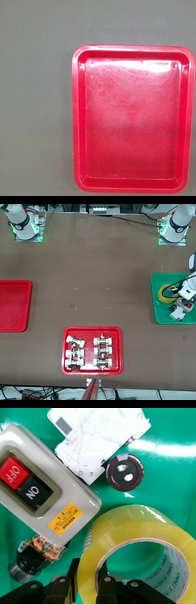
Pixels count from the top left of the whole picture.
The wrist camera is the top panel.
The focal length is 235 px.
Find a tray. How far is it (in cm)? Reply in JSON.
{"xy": [132, 120], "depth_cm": 54.7}
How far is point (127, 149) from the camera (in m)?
0.56
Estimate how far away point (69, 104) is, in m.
0.54
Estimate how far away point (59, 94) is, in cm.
54.0
